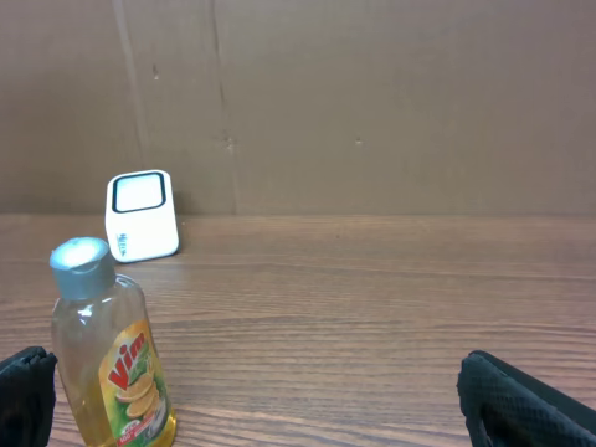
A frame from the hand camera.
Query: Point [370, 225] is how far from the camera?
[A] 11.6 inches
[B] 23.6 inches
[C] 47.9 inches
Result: [B] 23.6 inches
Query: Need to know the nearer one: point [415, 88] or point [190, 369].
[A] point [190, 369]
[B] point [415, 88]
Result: [A] point [190, 369]
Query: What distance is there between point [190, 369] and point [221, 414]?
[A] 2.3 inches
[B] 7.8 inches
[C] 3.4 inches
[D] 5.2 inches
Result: [A] 2.3 inches
